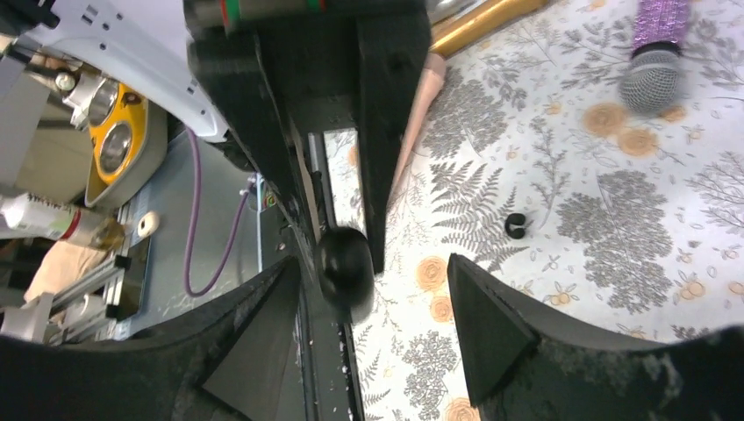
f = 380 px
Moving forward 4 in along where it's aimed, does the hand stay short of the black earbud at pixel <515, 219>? Yes.
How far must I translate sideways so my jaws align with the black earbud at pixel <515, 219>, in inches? Right: 5.6 in.
